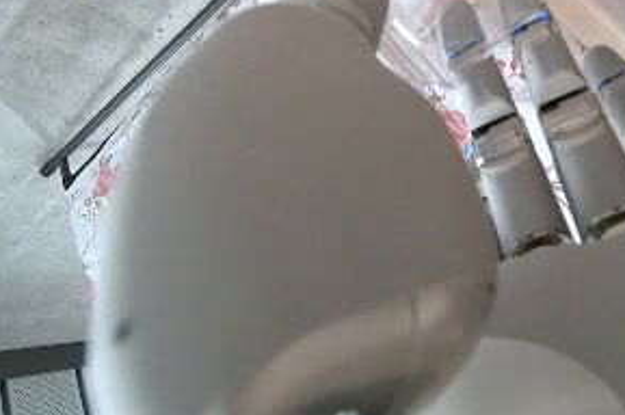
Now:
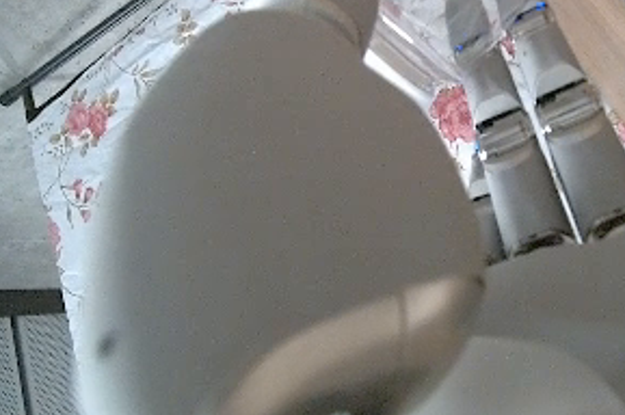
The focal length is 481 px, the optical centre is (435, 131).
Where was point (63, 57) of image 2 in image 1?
[91, 126]
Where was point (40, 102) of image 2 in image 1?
[74, 170]
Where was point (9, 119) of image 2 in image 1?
[52, 188]
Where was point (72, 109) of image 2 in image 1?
[100, 173]
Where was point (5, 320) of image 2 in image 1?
[70, 371]
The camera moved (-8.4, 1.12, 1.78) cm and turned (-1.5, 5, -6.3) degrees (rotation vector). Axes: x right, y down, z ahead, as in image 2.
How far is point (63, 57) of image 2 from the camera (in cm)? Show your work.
In image 1: (91, 126)
Lens distortion: small
Without the rotation = (91, 126) rotated by (1.5, -5, 6.3) degrees = (26, 70)
Shift in x = 26 - 63 = -37 px
Pixels from centre = 26 - 435 = -409 px
Depth = (focal length * move right - pixels from centre * move ahead) / shift = (481 * (-8.4) - (-409) * 1.78) / (-37) = (-4040.4 - (-728.02)) / (-37) = -3312.38 / (-37) = 89.5 cm
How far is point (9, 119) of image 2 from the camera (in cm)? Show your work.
In image 1: (52, 188)
Lens distortion: small
Without the rotation = (52, 188) rotated by (1.5, -5, 6.3) degrees = (-25, 131)
Shift in x = -25 - 9 = -34 px
Pixels from centre = -25 - 435 = -460 px
Depth = (focal length * move right - pixels from centre * move ahead) / shift = (481 * (-8.4) - (-460) * 1.78) / (-34) = (-4040.4 - (-818.8)) / (-34) = -3221.6 / (-34) = 94.8 cm
